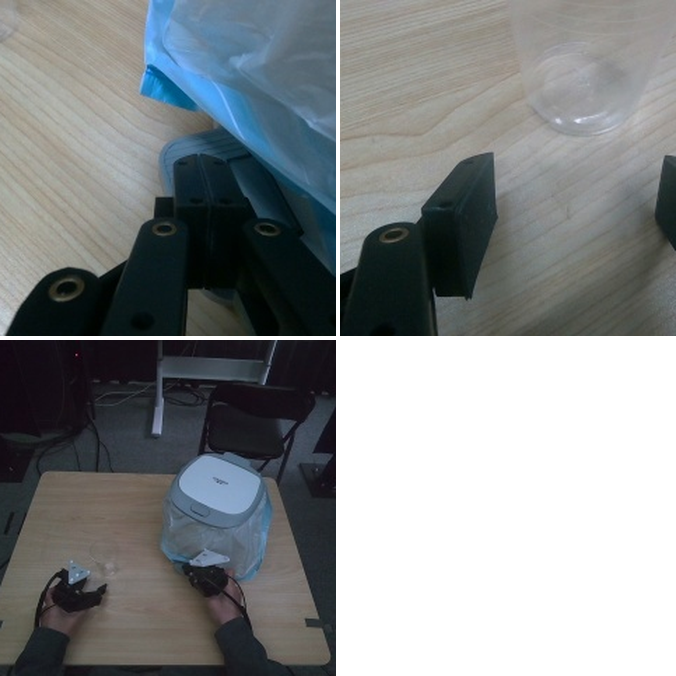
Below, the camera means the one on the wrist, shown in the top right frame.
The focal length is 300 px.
**Question:** I want to know how far the cup at column 589, row 77 is from the camera. [metres] Number only.
**Answer:** 0.098

**Question:** I want to know how far the spot at column 511, row 275 is from the camera. [metres] Number only.
**Answer:** 0.100

**Question:** I want to know how far the spot at column 474, row 193 is from the camera. [metres] Number only.
**Answer:** 0.077

